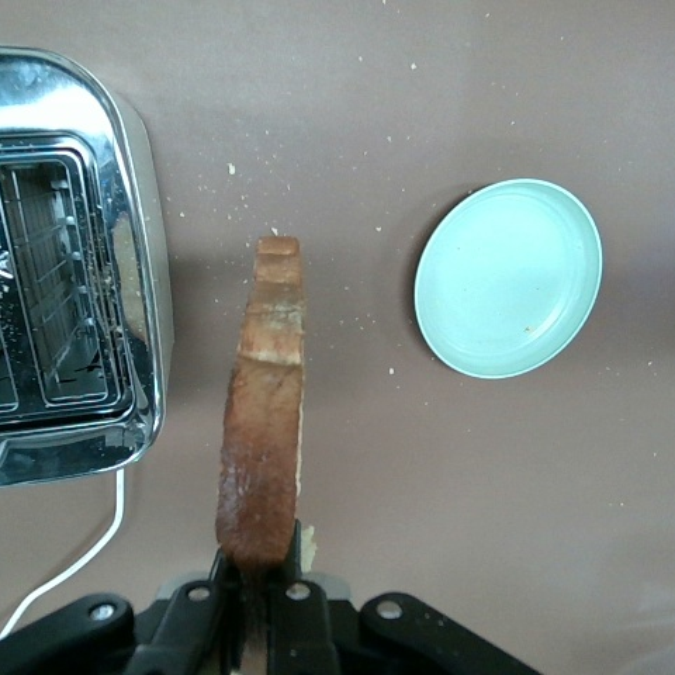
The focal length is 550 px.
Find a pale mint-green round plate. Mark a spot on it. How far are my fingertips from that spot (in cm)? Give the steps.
Where the fingertips would meet: pixel (261, 549), depth: about 16.4 cm
Pale mint-green round plate: pixel (511, 266), depth: about 54.5 cm
Forward = object depth - fingertip depth = 54.5 - 16.4 = 38.1 cm
Right of the fingertips: about 22.6 cm
Down from the fingertips: about -14.0 cm
Distance = sqrt(forward^2 + right^2 + down^2) = sqrt(38.1^2 + 22.6^2 + (-14.0)^2) = 46.5 cm
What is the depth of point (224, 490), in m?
0.13
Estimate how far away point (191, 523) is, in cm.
58.3
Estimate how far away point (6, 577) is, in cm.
56.3
